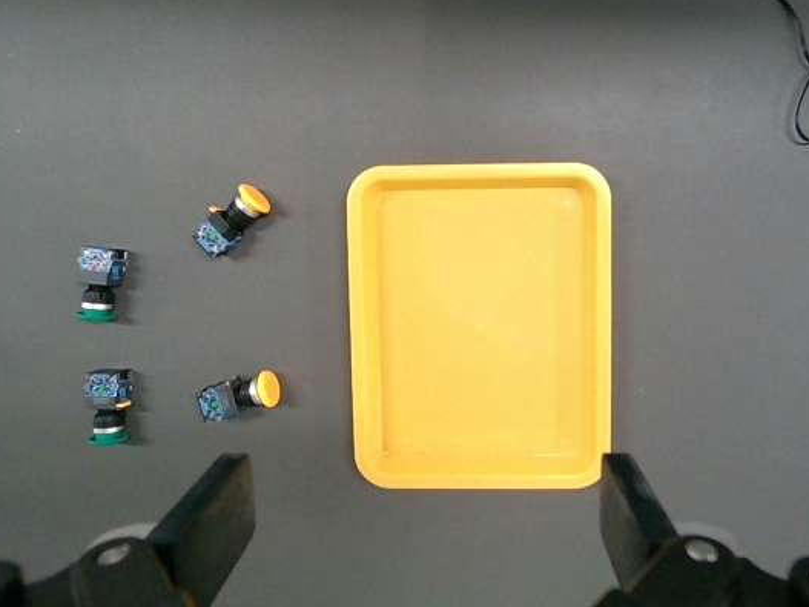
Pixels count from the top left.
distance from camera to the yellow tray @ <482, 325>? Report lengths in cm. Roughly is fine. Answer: Somewhere near 63 centimetres.
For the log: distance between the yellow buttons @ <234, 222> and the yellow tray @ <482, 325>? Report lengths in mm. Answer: I'd say 278 millimetres.
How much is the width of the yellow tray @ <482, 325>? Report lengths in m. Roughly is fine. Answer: It measures about 0.27 metres.
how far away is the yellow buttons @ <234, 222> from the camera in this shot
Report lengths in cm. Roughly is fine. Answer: Estimated at 61 centimetres.
